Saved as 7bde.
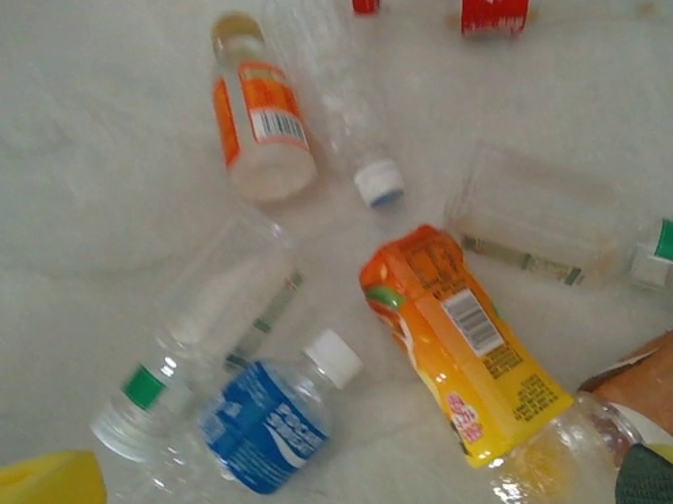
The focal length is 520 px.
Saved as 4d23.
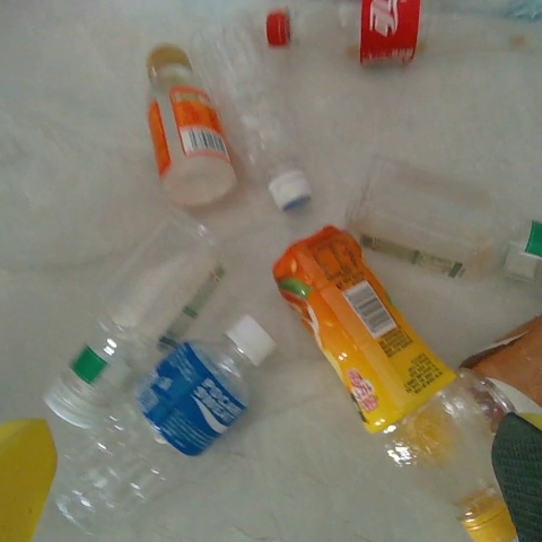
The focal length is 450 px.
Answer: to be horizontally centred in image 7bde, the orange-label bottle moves left.
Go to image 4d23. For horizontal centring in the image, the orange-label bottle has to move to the left.
